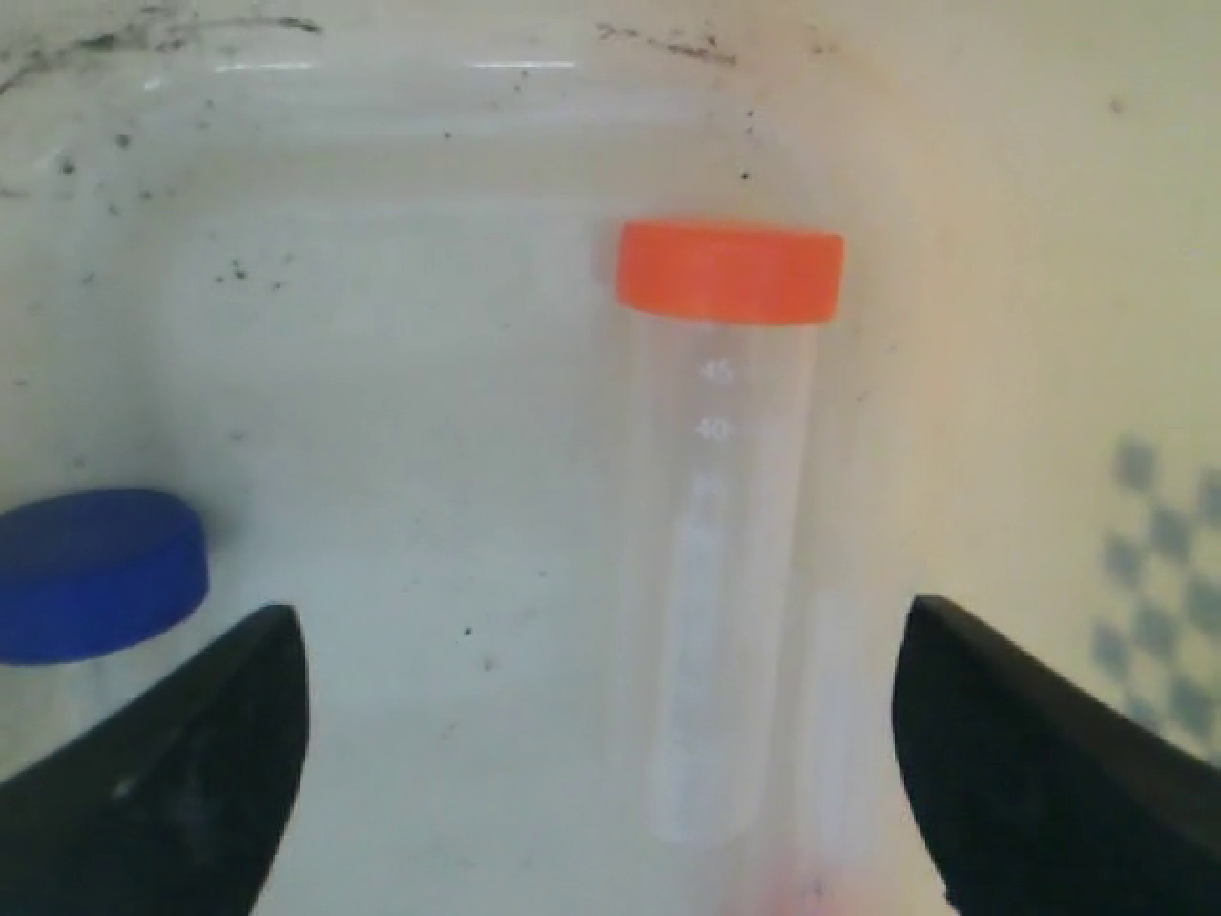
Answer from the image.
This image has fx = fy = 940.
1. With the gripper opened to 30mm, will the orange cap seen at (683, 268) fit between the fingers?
Yes
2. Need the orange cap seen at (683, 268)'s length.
36mm
